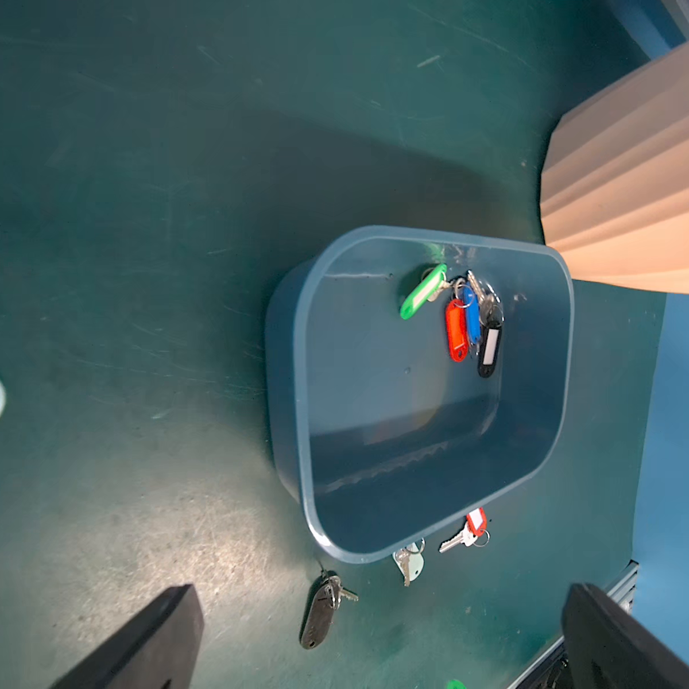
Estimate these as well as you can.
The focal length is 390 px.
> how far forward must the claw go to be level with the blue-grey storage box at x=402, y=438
I'd say 17.9 centimeters.
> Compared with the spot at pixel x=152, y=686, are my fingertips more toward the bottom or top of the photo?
The fingertips are closer to the top edge than the spot at pixel x=152, y=686.
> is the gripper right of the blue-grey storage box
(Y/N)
N.
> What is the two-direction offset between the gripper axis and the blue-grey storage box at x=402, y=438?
The gripper should go 1.5 centimeters right and 9.3 centimeters down.
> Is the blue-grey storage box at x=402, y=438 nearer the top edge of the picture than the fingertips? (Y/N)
Y.
